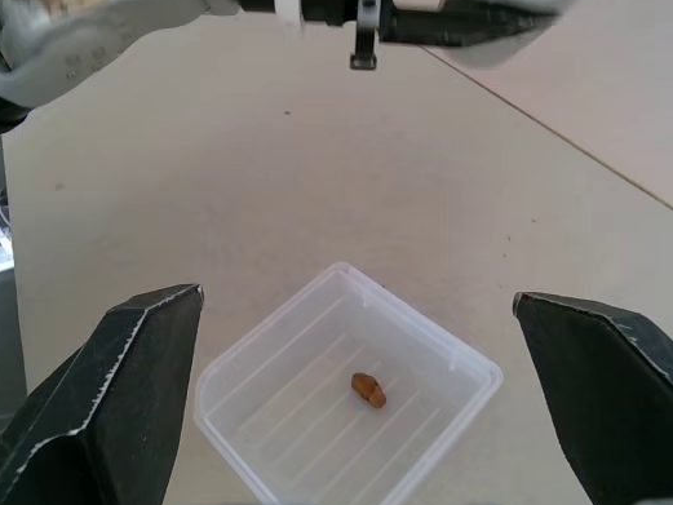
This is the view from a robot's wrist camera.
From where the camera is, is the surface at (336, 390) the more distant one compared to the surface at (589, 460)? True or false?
true
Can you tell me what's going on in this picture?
Two dark gripper fingers are positioned on either side of a clear plastic container with a small brown item in it, on a pale surface, with part of some robotic equipment at the top.
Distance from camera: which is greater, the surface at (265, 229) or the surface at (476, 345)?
surface at (265, 229)
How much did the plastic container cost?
I can't tell its price from a photo.
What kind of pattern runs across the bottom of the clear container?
Parallel raised ridges
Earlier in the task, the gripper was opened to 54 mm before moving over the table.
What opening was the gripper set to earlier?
54 mm
